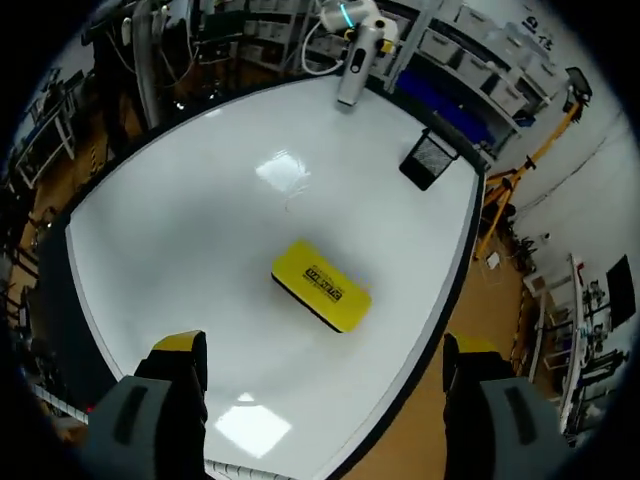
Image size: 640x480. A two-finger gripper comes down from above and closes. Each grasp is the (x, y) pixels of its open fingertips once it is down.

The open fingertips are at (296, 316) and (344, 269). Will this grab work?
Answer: Yes

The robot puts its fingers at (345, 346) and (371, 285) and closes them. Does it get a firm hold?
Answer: No

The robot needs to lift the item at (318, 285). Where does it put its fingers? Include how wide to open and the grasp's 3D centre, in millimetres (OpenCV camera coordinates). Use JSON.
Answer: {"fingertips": [[297, 313], [338, 267]], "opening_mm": 73, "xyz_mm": [-7, 51, 235]}

